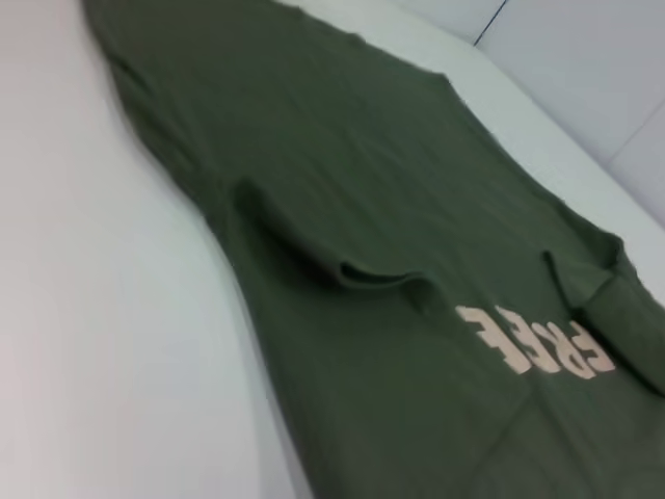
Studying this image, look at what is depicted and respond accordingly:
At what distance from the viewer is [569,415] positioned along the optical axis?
0.38m

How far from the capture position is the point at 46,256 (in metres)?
0.25

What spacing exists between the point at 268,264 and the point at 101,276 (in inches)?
3.36

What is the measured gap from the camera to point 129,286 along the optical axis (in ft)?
0.87

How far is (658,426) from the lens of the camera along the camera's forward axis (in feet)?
1.41

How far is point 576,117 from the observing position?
1.10 m

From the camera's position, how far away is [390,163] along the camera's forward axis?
53.6 cm

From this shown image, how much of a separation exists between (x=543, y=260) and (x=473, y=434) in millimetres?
279

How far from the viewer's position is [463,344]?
0.37m

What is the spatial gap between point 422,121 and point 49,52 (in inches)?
16.12

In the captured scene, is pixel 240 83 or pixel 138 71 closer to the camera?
pixel 138 71

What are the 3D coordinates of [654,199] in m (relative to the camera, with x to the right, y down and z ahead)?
(0.501, -0.084, 0.978)

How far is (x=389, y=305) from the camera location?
14.05 inches

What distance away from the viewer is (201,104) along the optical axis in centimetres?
43.0

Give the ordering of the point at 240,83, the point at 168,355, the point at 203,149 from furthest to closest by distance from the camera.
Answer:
the point at 240,83, the point at 203,149, the point at 168,355

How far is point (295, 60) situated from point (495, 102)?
0.47 m

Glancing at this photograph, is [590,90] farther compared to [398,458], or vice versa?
[590,90]

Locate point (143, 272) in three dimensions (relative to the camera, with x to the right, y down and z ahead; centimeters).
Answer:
(-7.9, 0.8, 27.7)

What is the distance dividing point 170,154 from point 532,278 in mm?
310

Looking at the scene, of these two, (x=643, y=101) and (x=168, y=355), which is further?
(x=643, y=101)

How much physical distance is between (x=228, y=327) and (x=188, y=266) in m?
0.04

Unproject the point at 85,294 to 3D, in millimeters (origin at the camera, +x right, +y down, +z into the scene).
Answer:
(-94, 16, 250)

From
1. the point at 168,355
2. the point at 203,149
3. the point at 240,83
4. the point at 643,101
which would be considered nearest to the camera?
the point at 168,355
